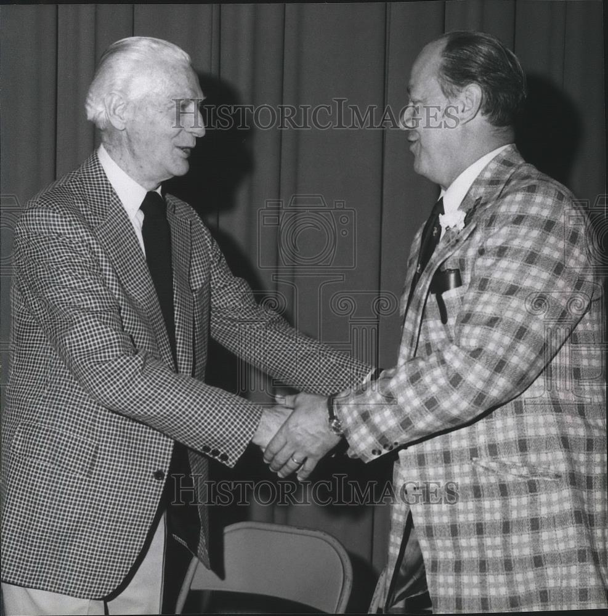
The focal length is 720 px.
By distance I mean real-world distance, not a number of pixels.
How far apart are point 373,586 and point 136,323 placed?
1362mm

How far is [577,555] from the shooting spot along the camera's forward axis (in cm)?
142

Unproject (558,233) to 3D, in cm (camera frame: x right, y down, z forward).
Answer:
(50, -15, 141)

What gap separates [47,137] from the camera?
7.15ft

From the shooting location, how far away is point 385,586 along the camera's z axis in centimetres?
157

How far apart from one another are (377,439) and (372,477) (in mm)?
991

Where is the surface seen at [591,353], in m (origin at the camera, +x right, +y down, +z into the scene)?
(0.59, 0.09, 1.48)

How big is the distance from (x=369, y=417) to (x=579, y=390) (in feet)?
1.42

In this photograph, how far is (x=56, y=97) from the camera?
2.19 meters

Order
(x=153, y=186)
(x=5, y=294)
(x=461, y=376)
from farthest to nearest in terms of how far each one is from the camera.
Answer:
(x=5, y=294), (x=153, y=186), (x=461, y=376)

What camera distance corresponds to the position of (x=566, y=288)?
55.4 inches

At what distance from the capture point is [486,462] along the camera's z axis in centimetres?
146

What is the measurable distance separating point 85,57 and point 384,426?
1465 millimetres

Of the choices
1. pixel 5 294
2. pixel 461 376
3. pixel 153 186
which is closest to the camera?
pixel 461 376

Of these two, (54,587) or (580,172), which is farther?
(580,172)

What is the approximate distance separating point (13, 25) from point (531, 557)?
78.8 inches

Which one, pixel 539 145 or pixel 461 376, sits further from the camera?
pixel 539 145

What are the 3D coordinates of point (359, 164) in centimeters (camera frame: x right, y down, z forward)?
(18, -46, 232)

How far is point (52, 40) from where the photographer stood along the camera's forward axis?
2.17m

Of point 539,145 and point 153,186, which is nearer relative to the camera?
point 153,186

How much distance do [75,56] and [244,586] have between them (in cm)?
159

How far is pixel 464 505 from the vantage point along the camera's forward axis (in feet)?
4.76

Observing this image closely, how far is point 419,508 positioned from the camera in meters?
1.46
